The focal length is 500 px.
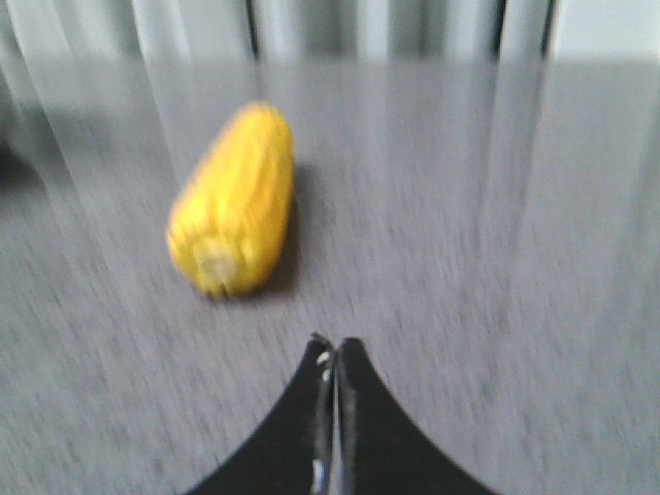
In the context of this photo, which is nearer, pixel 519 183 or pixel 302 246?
pixel 302 246

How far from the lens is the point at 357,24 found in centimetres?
64.6

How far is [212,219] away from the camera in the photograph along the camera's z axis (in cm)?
22.3

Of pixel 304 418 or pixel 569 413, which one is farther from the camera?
pixel 569 413

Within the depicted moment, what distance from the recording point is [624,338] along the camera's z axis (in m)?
0.217

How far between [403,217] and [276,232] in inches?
3.82

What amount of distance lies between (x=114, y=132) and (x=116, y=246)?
20.4 centimetres

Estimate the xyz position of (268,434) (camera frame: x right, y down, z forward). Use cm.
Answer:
(-1.0, 3.0, 7.7)

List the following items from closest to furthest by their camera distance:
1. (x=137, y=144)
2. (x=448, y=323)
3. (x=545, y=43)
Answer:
(x=448, y=323), (x=137, y=144), (x=545, y=43)

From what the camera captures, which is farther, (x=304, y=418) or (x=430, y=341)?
(x=430, y=341)

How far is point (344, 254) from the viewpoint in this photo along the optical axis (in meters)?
0.277

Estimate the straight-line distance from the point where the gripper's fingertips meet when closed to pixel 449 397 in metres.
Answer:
0.091

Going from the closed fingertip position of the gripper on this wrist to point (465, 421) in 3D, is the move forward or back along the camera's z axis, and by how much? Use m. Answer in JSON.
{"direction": "forward", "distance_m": 0.066}

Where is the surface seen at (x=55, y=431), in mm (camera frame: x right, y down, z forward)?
(-100, 70, 183)

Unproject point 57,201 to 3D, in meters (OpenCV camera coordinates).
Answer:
(-0.185, -0.023, 0.340)

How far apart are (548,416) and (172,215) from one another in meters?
0.239

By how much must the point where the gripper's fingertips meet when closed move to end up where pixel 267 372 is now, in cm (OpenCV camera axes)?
(-2.8, 2.3, 8.8)

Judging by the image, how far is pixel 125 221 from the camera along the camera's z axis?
1.035 feet

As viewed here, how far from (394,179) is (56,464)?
258mm

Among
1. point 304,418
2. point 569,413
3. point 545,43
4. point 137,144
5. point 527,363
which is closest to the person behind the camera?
point 304,418

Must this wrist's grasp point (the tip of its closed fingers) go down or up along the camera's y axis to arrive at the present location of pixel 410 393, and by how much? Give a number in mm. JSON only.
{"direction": "down", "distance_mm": 28}

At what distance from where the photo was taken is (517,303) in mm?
239

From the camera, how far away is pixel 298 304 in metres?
0.242

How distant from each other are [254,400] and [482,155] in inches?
10.76

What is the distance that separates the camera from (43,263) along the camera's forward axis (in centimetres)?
27.6

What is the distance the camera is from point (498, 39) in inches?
25.06

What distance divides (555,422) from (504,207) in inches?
6.43
